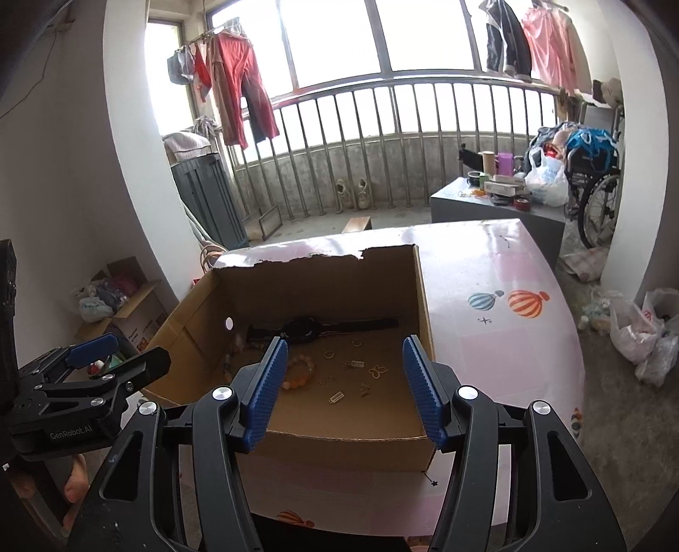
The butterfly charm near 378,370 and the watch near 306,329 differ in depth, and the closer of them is the butterfly charm.
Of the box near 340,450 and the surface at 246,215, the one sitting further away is the surface at 246,215.
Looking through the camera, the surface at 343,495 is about 18.3 cm away.
